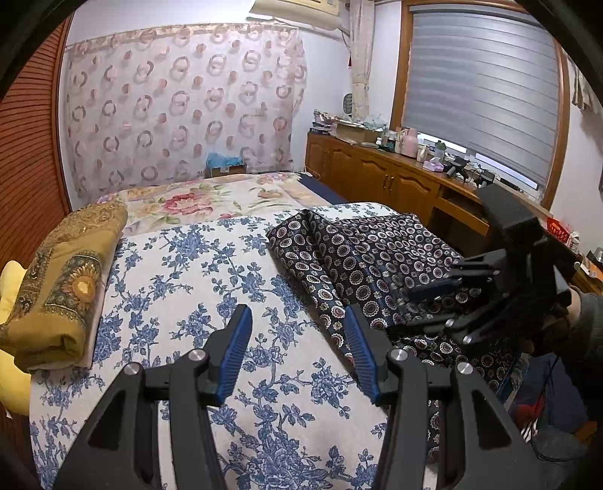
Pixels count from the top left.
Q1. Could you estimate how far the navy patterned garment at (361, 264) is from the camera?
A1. 0.25m

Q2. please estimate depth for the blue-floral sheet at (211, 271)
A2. 0.27m

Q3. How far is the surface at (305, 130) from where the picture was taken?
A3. 2.13m

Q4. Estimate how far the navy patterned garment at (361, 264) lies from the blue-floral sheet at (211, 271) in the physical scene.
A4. 0.18m

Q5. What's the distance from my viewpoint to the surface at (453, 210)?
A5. 1.09m

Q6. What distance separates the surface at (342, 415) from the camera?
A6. 0.15m

